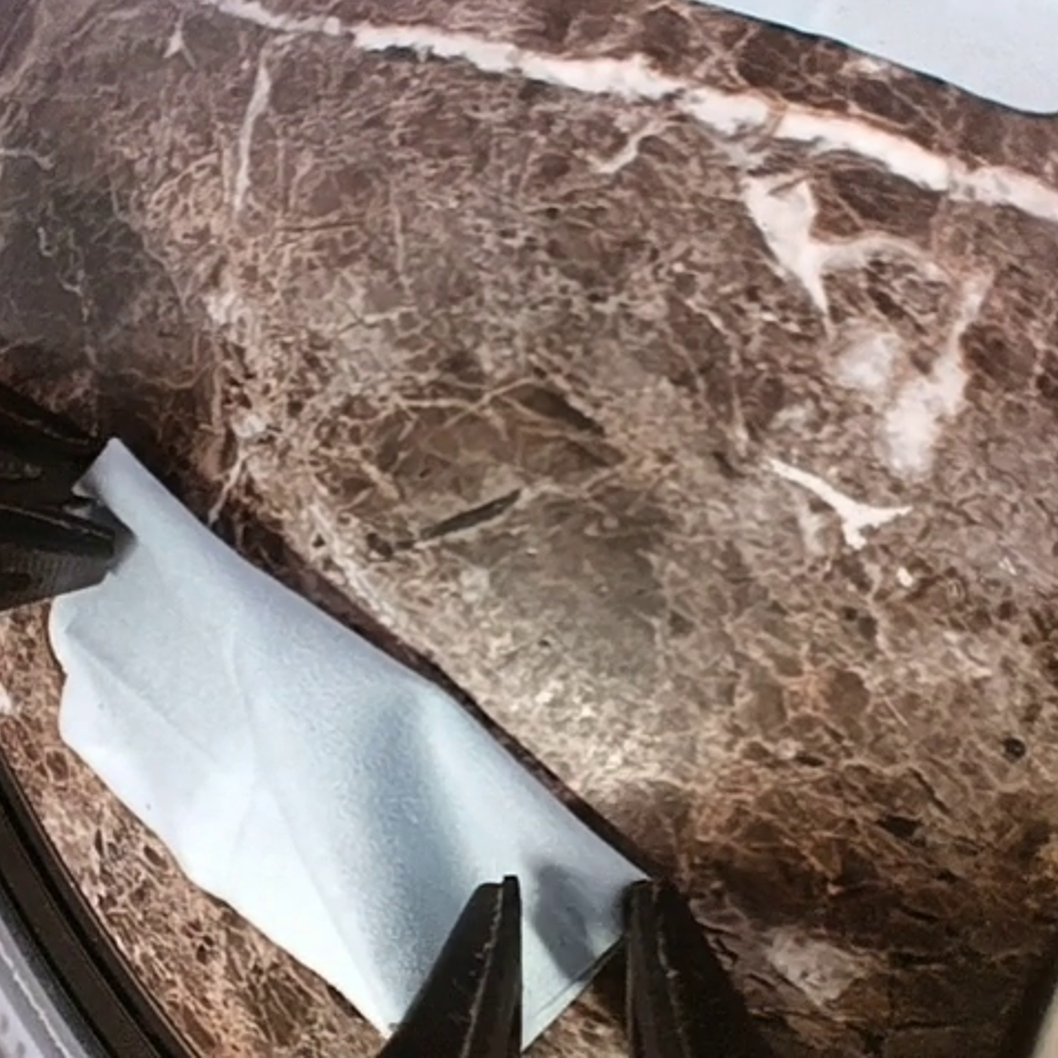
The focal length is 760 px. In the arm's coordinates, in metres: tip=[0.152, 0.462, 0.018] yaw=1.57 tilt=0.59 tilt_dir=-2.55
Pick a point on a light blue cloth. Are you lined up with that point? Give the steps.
Light blue cloth: pixel (315, 782)
Spot straight below the gripper: (575, 913)
Gap right in the image ≈ -0.039 m
Gap up in the image ≈ 0.015 m
Image right, in the arm's axes = (cos(yaw), sin(yaw)) = (cos(1.57), sin(1.57)) = (0.001, 1.000)
Image up, in the arm's axes = (-sin(yaw), cos(yaw)) = (-1.000, 0.001)
Move = gap right * image right + gap up * image up = -0.039 * (0.001, 1.000) + 0.015 * (-1.000, 0.001) = (-0.015, -0.039) m
New position = tip + move = (0.152, 0.462) + (-0.015, -0.039) = (0.137, 0.423) m
Distance to move = sqrt((-0.015)^2 + (-0.039)^2) = 0.042 m
Lined up (within 0.02 m)? 0.042 >= 0.02, so no
